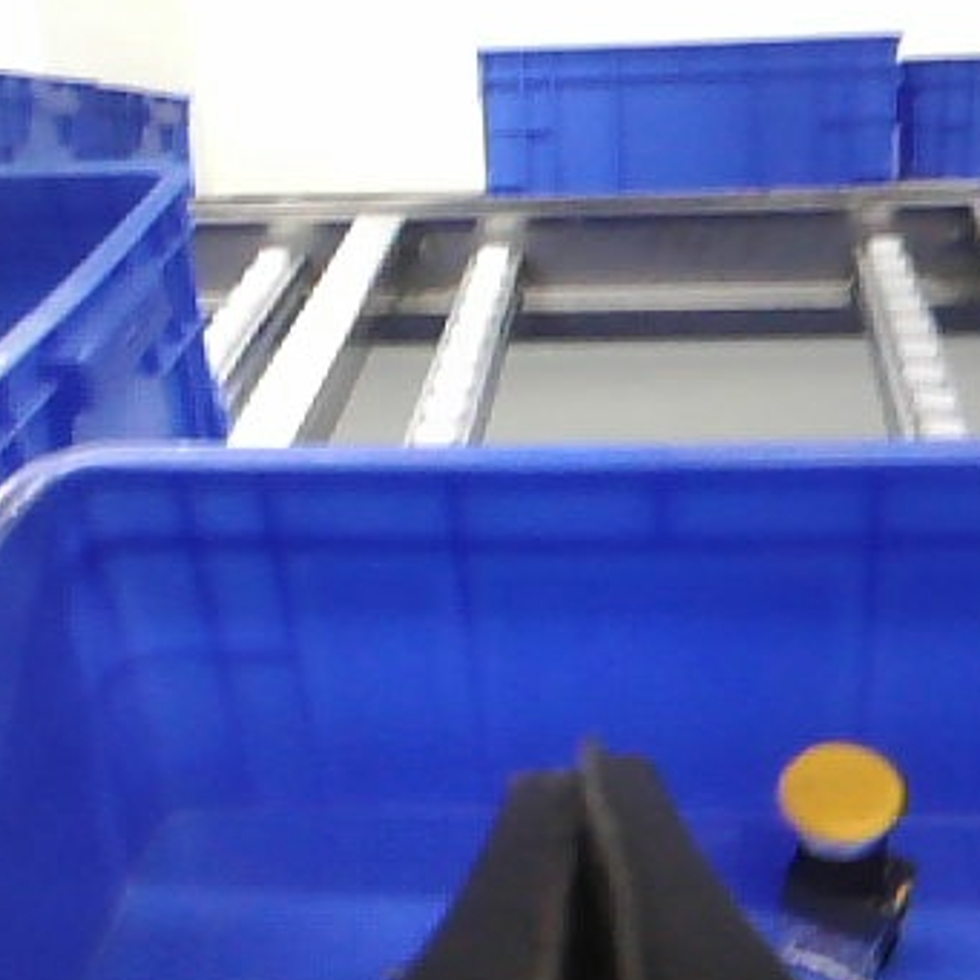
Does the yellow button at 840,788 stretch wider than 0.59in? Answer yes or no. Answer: yes
